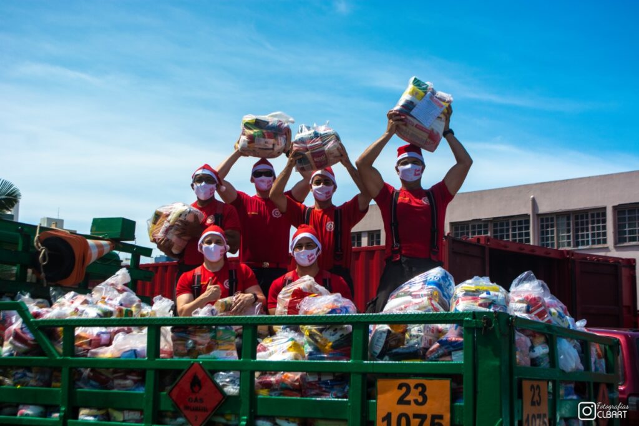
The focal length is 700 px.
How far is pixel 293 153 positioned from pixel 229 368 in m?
2.29

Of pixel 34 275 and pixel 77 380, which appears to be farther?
pixel 34 275

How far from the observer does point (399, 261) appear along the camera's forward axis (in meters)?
5.38

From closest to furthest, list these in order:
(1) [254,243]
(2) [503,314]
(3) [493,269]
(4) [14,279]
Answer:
1. (2) [503,314]
2. (4) [14,279]
3. (1) [254,243]
4. (3) [493,269]

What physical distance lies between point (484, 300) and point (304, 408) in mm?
1033

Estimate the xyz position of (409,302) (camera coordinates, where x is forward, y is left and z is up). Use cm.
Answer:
(364, -47, -46)

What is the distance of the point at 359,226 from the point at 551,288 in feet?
50.1

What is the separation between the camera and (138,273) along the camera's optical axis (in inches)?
243

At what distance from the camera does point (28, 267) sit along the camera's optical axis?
526 cm

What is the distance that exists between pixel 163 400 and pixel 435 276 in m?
1.55

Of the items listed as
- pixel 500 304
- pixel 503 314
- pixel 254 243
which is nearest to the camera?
pixel 503 314

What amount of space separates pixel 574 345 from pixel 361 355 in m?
1.31

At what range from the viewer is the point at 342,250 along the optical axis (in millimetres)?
5742

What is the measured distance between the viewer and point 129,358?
368cm

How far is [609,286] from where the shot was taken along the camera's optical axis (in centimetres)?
1154

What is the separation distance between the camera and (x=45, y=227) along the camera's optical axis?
215 inches

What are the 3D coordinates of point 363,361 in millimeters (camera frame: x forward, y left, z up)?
(3145, -197, -665)

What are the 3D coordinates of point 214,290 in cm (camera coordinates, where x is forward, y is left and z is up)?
(487, 72, -53)

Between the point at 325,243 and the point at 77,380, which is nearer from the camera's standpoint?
the point at 77,380

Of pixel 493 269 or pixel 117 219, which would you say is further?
pixel 493 269

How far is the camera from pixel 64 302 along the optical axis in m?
4.49

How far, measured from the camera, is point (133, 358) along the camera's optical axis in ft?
12.2

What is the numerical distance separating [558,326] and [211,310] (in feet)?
6.76
